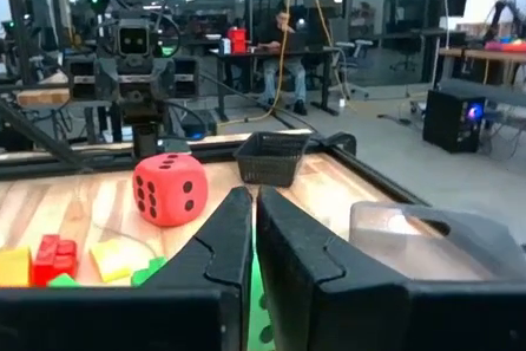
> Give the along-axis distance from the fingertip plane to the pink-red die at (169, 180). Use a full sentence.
The axial distance from the jaws to the pink-red die at (169, 180) is 0.356 metres.
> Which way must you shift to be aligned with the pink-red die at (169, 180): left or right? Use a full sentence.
Measured against the claw, the pink-red die at (169, 180) lies left.
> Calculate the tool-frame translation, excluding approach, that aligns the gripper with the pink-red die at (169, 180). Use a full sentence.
The alignment correction needed for the pink-red die at (169, 180) in the end effector's frame is 0.081 metres left and 0.167 metres down.
